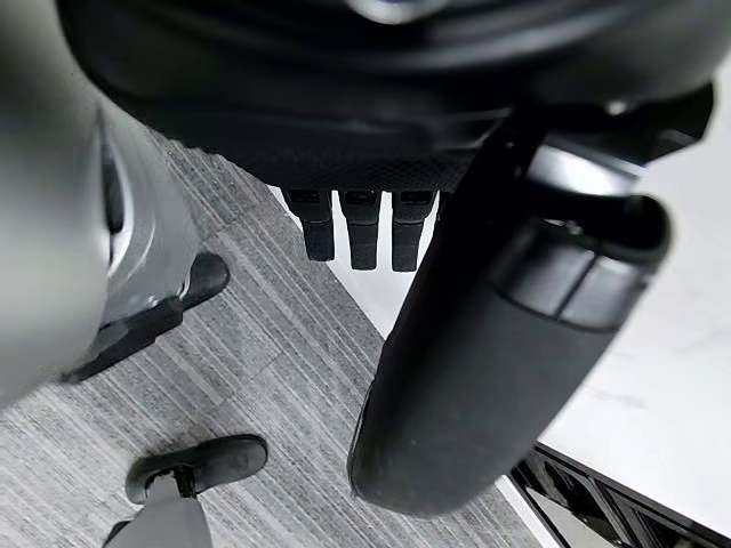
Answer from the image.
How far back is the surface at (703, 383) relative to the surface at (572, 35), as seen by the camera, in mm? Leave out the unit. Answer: 123
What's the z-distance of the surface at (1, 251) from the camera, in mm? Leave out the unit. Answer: 85
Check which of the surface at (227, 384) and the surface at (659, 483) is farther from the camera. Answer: surface at (227, 384)
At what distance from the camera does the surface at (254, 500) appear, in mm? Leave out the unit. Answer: 560
